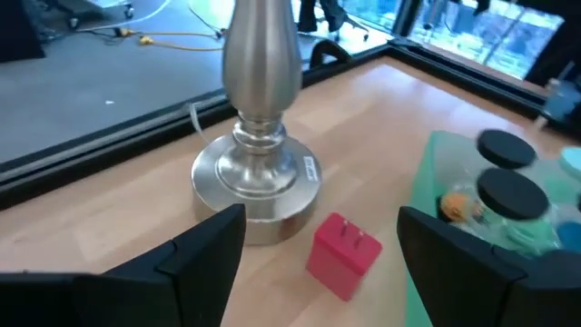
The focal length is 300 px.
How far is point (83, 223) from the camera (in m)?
0.258
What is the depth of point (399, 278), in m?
0.258
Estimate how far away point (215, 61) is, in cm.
239.2
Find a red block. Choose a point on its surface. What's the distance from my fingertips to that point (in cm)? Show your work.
Where the fingertips would meet: at (320, 218), depth ≈ 11.0 cm
Red block: at (346, 250), depth ≈ 20.9 cm
Forward = object depth - fingertip depth = 20.9 - 11.0 = 9.9 cm
Right of the fingertips ≈ 2.8 cm
Down from the fingertips ≈ 4.1 cm
Total distance = √(forward² + right² + down²) = √(9.9² + 2.8² + 4.1²) = 11.1 cm
